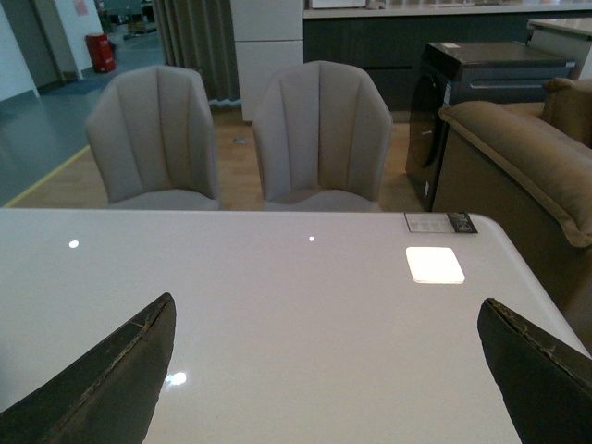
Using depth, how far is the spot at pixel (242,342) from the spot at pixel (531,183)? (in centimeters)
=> Around 101.9 centimeters.
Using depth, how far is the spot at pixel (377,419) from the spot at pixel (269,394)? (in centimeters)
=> Around 13.4 centimeters.
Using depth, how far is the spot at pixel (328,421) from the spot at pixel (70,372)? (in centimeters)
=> Around 42.4 centimeters.
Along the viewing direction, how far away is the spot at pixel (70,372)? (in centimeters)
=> Maybe 7.0 centimeters.
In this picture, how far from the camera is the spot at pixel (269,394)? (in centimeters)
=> I'd say 46.1 centimeters.
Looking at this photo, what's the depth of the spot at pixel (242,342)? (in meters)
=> About 0.528 meters from the camera.
